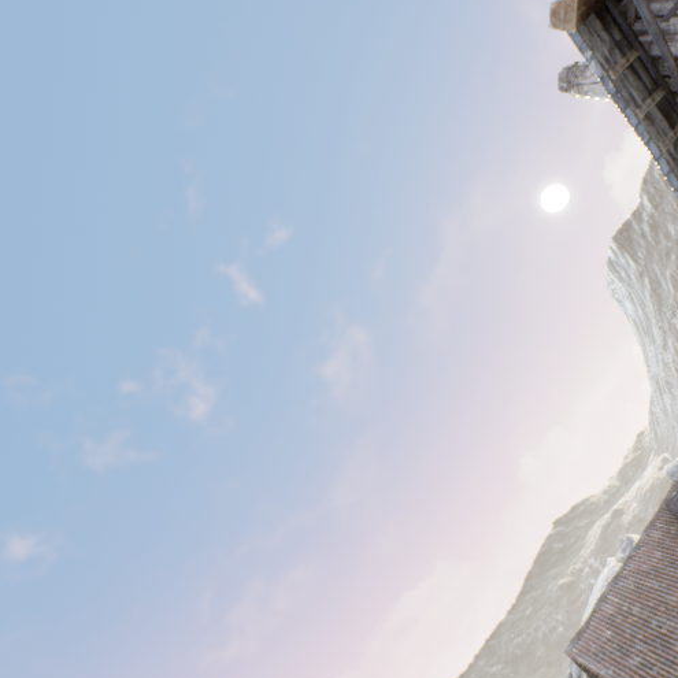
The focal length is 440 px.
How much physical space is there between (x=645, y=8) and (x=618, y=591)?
65.9 ft

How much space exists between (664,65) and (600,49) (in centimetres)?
81

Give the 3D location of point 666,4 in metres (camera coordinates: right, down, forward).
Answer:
(3.61, -3.60, 5.10)

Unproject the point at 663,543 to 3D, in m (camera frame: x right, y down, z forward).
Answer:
(13.60, 8.69, 17.20)

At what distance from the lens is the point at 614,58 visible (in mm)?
5396

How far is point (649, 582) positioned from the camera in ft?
53.2

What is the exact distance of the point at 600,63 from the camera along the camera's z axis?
5.32 m

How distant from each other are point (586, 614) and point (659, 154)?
41.6 metres

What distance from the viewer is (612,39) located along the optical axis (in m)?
5.43

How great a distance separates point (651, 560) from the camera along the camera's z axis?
16935 mm

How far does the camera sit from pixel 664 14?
5160 millimetres

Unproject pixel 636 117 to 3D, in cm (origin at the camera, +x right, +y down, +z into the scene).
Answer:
(353, -255, 537)

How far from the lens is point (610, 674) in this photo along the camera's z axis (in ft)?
47.3

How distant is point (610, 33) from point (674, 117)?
1278 mm

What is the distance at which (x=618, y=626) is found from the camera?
15.6m

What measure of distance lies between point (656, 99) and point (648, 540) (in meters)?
19.5

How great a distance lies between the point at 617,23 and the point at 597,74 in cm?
68

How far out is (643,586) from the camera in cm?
1628
